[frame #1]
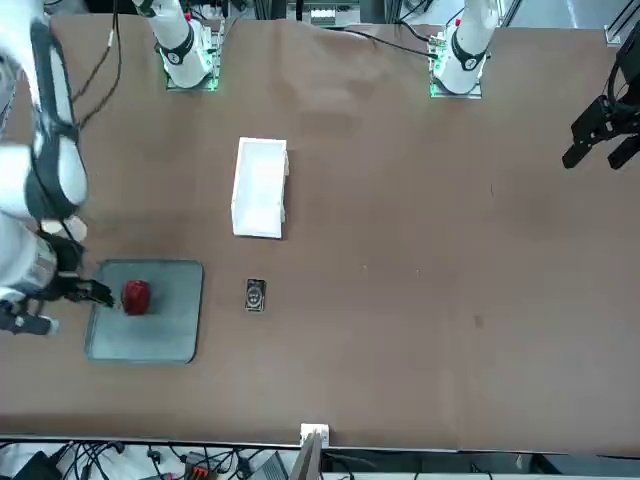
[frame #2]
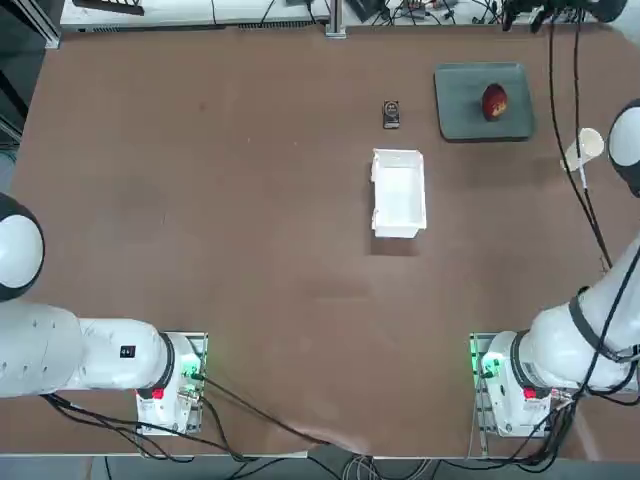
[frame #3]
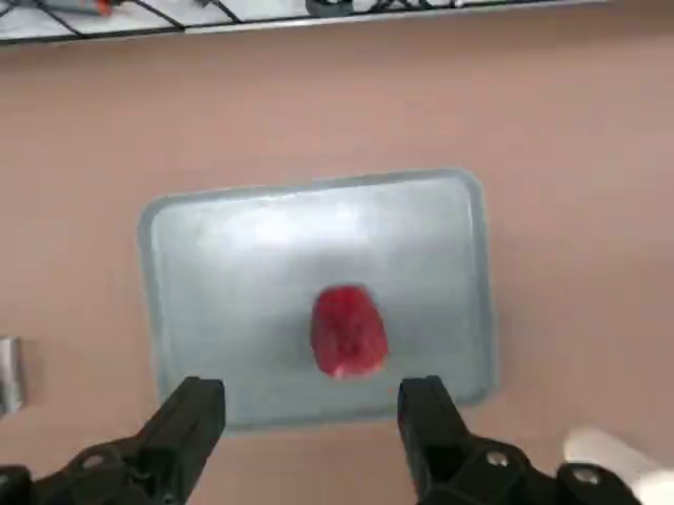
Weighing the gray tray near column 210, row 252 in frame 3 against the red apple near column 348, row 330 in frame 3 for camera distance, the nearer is the red apple.
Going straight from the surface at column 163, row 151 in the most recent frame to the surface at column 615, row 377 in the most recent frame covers 53 cm.
